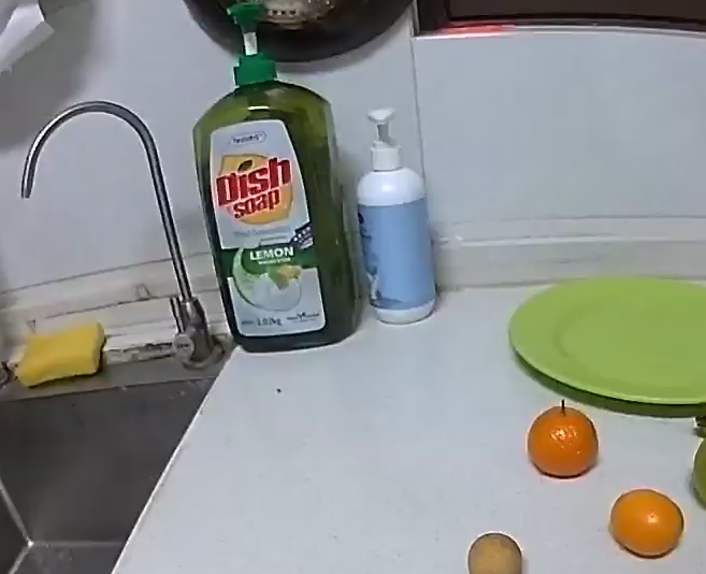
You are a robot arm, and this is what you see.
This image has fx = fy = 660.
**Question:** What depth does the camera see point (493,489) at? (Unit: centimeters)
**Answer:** ~35.5 centimeters.

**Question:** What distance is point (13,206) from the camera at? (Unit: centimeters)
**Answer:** ~69.0 centimeters.

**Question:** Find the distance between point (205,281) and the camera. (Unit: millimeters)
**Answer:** ~633 millimeters.

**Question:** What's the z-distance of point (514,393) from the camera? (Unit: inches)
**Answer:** ~17.7 inches.

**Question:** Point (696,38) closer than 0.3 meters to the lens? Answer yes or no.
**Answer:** No.

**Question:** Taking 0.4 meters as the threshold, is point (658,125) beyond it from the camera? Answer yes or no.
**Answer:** Yes.

